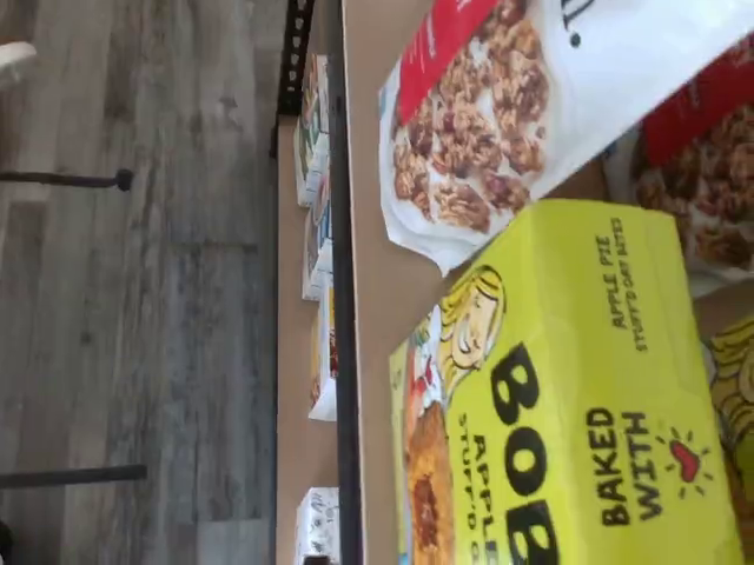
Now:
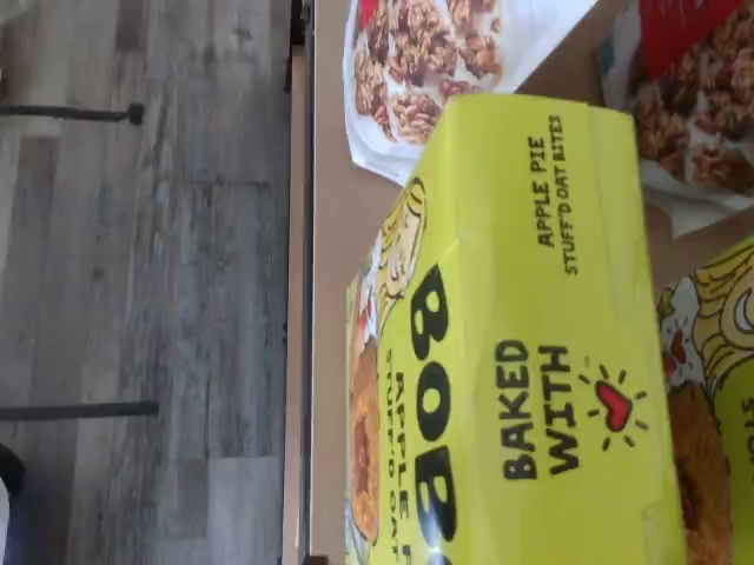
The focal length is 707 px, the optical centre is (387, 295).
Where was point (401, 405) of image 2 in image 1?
[483, 464]
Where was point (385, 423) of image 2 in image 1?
[461, 480]
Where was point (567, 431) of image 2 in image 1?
[650, 483]
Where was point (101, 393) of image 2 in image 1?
[89, 458]
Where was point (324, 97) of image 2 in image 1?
[360, 181]
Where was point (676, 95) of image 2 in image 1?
[678, 182]
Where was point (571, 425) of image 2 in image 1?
[654, 478]
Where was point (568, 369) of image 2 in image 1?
[647, 431]
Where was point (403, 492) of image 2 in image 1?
[490, 542]
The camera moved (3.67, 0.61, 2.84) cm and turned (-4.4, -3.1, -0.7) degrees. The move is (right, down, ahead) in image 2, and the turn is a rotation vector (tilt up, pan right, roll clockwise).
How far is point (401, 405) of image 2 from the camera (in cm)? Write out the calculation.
Same point in image 1: (483, 464)
Lens distortion: small
With the camera's turn undone = (483, 464) rotated by (4.4, 3.1, 0.7) degrees = (519, 410)
Disparity in x = 519 - 401 = 118 px
Pixels from centre = 519 - 387 = 132 px
Depth = (focal length × move right - pixels from centre × move ahead) / disparity = (707 × 3.67 - 132 × 2.84) / 118 = (2594.69 - 374.88) / 118 = 2219.81 / 118 = 18.8 cm
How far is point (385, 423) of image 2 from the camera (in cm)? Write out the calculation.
Same point in image 1: (461, 480)
Lens distortion: small
With the camera's turn undone = (461, 480) rotated by (4.4, 3.1, 0.7) degrees = (496, 425)
Disparity in x = 496 - 385 = 111 px
Pixels from centre = 496 - 387 = 109 px
Depth = (focal length × move right - pixels from centre × move ahead) / disparity = (707 × 3.67 - 109 × 2.84) / 111 = (2594.69 - 309.56) / 111 = 2285.13 / 111 = 20.6 cm
